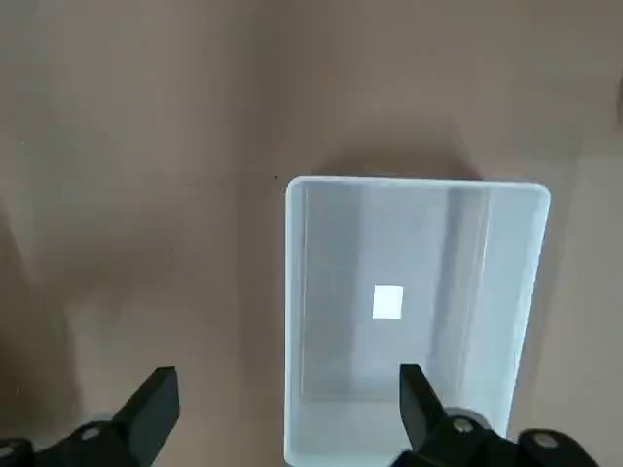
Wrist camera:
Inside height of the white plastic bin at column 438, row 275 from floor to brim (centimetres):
9.2 centimetres
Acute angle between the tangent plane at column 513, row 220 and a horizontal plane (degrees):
89°
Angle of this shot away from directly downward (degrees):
14°
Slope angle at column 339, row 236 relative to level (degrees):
0°
